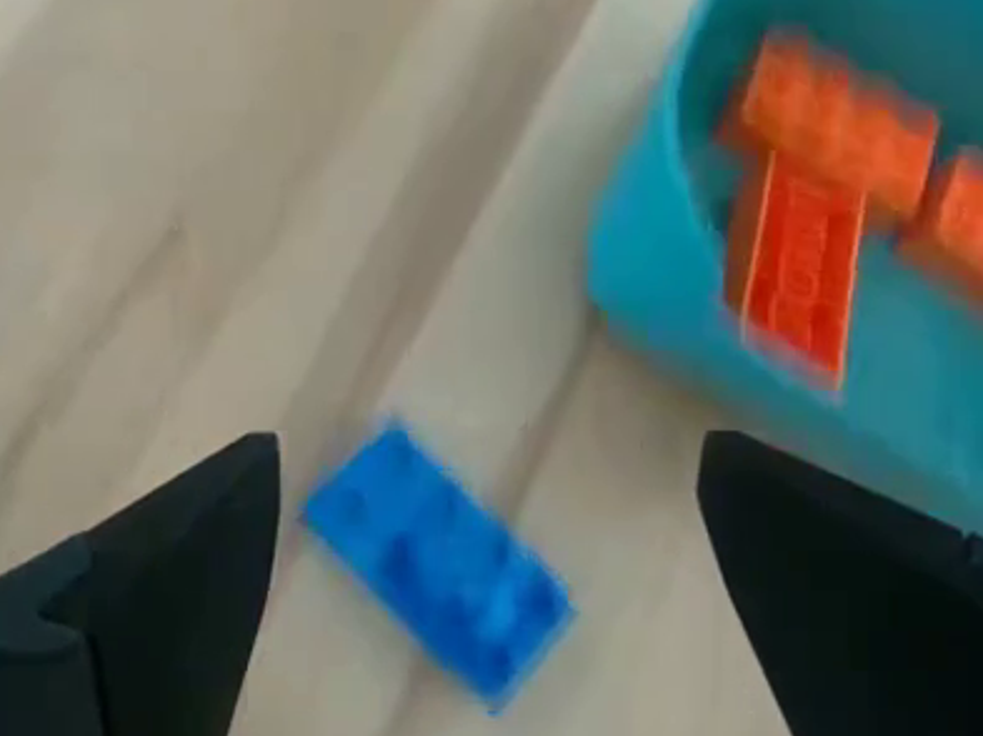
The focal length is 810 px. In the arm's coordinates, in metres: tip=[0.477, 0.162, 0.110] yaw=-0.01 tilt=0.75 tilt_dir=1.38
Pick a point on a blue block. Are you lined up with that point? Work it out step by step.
Blue block: at (436, 564)
Where the gripper would land if it went straight down: (400, 531)
Gap right in the picture ≈ 0.009 m
Gap up in the picture ≈ -0.007 m
Picture right, in the arm's axes = (cos(yaw), sin(yaw)) = (cos(-0.01), sin(-0.01)) = (1.000, -0.010)
Picture up, in the arm's axes = (-sin(yaw), cos(yaw)) = (0.010, 1.000)
Move = gap right × picture right + gap up × picture up = 0.009 × (1.000, -0.010) + (-0.007) × (0.010, 1.000) = (0.009, -0.007) m
Goal = tip + move = (0.477, 0.162) + (0.009, -0.007) = (0.486, 0.155) m
Distance to move = √(0.009² + (-0.007)²) = 0.011 m
Lined up (within 0.02 m)? 0.011 < 0.02, so yes
